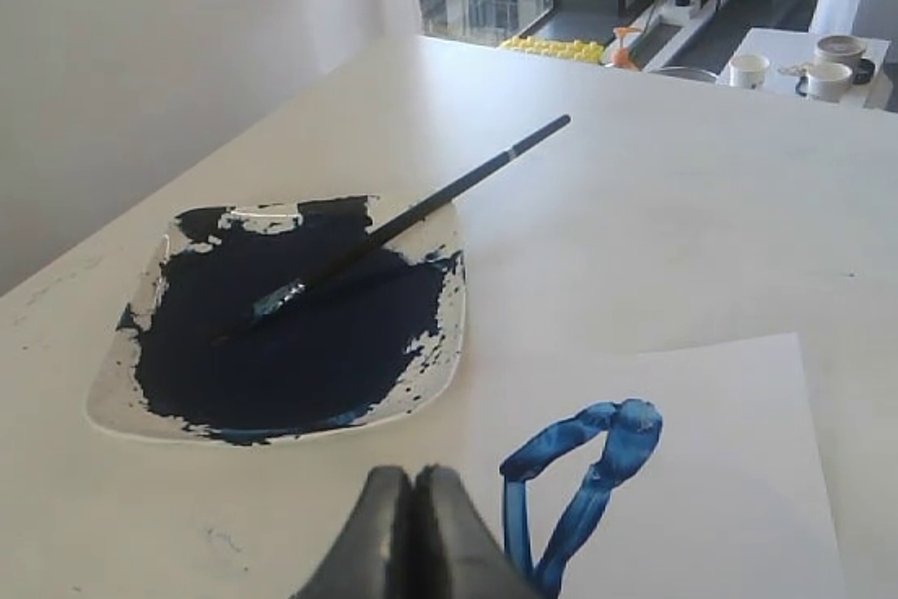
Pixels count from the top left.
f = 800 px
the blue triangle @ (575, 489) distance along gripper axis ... 10.2 inches
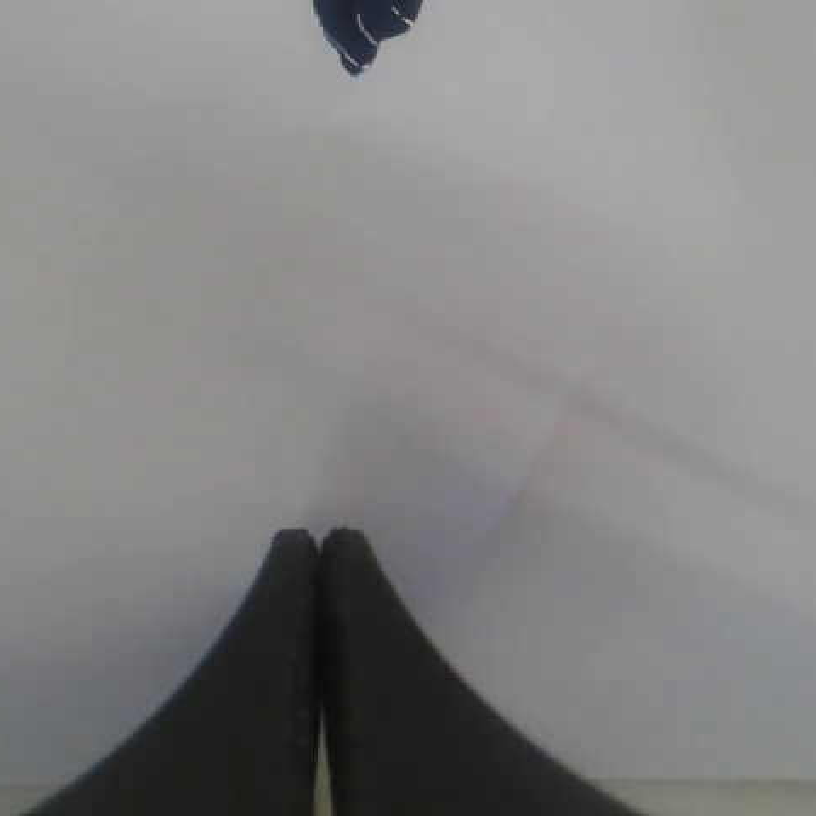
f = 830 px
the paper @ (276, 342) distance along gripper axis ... 1.4 inches
